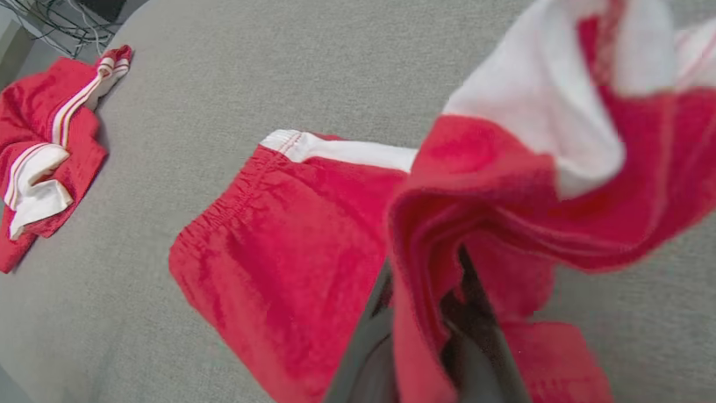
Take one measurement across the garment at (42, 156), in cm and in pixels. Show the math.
Real size ≈ 23.9 cm
Opposite edges: (13, 267), (68, 58)
Size in the image = √((68 − 13)² + (267 − 58)²) = 216 px
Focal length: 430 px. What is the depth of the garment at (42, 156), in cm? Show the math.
Depth = focal length × real size ÷ size in the image = 430 × 23.9 ÷ 216 = 47.6 cm
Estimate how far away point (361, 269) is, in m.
0.191
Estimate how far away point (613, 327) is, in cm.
17.0
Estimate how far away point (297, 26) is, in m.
0.373
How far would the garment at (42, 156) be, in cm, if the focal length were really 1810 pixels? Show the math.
Depth = focal length × real size ÷ size in the image = 1810 × 23.9 ÷ 216 = 200.3 cm
